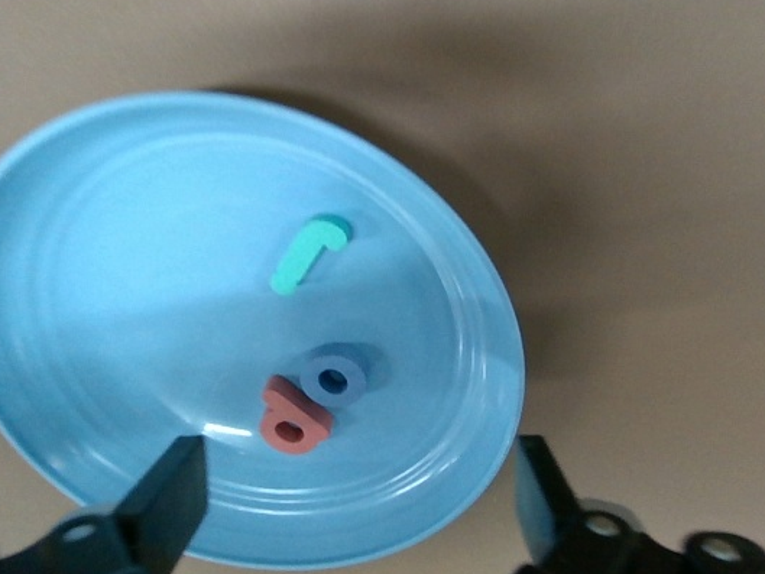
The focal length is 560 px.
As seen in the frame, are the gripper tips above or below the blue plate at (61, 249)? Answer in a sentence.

In the frame, the gripper tips are below the blue plate at (61, 249).

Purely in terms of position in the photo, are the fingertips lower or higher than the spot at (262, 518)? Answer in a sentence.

In the photo, the fingertips appear higher than the spot at (262, 518).

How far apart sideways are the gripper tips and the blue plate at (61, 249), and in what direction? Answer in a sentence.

Measured left/right from the fingertips, the blue plate sits 10.7 centimetres left.

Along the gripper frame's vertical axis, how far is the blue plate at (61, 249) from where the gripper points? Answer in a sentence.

The TCP, moving up or down in the gripper's frame to center on the blue plate at (61, 249), needs to go 5.6 centimetres up.

